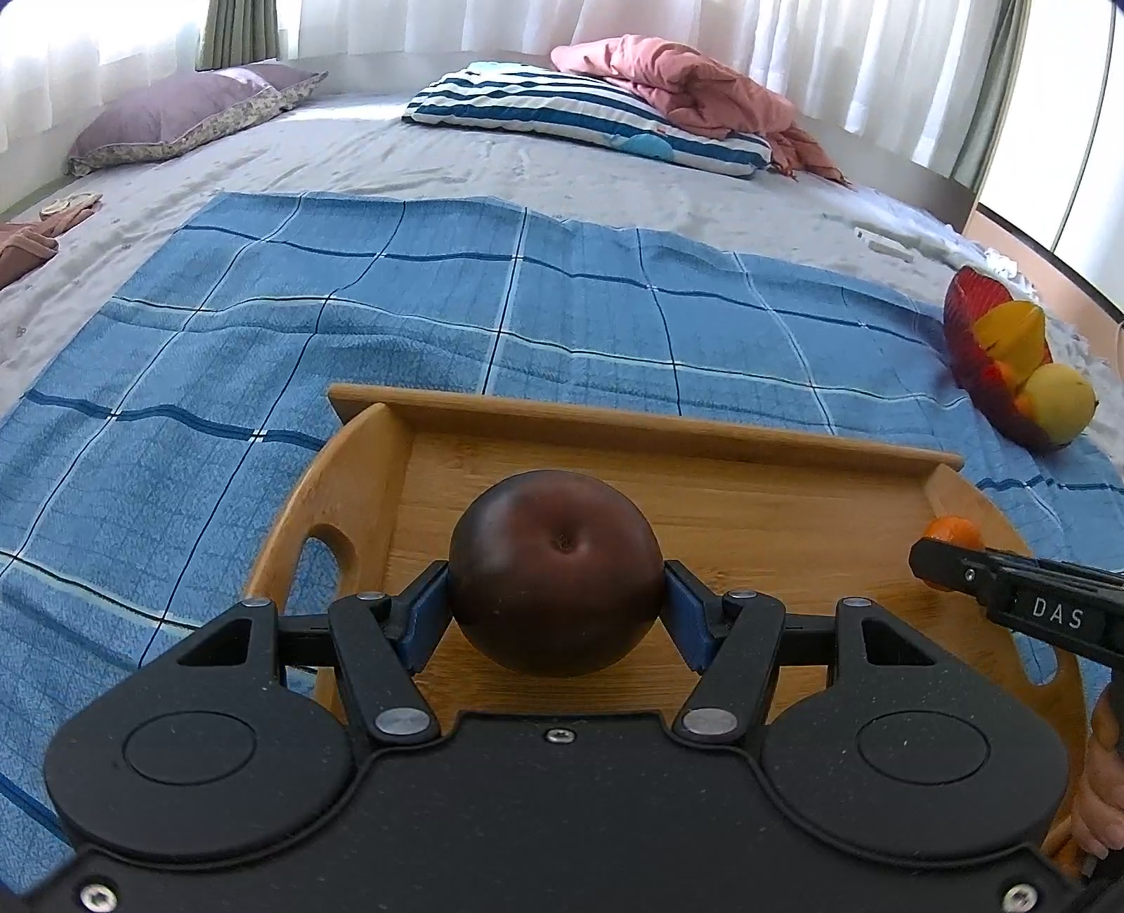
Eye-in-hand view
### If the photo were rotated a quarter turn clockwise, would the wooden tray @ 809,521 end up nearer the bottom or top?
Bottom

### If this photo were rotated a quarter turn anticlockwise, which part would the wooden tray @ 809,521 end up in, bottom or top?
Top

